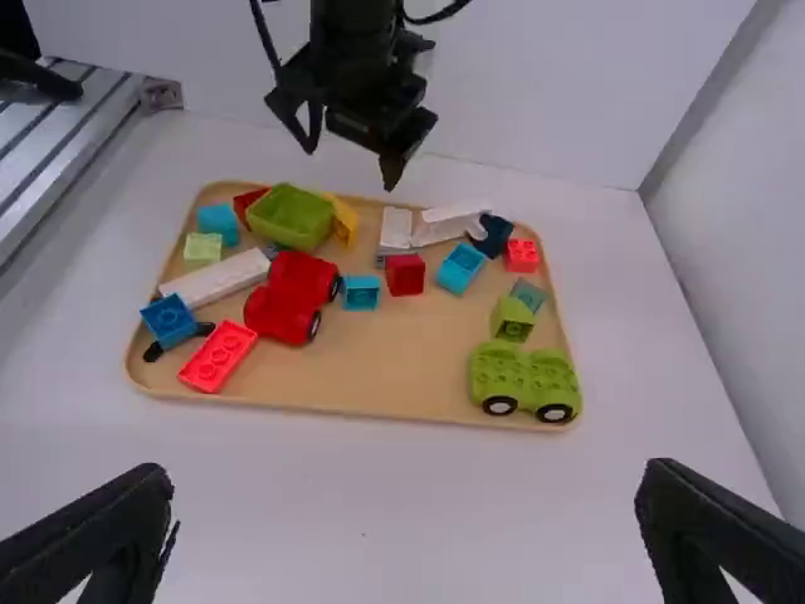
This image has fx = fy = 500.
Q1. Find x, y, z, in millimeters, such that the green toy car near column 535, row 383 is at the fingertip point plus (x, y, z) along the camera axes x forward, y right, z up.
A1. (322, 110, -29)

